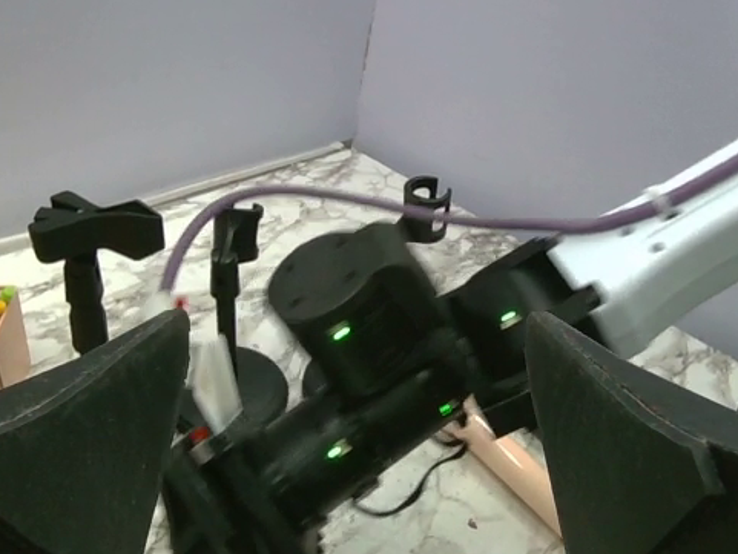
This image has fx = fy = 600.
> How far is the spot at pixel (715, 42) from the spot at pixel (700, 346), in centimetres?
Just about 37.8cm.
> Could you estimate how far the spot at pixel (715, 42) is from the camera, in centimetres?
Looks like 67.4cm.
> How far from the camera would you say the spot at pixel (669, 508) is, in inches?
Depth: 3.0in.
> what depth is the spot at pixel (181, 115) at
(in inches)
It's roughly 32.1in from the lens.
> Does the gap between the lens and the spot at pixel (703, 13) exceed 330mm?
Yes
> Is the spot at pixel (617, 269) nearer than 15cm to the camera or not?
No
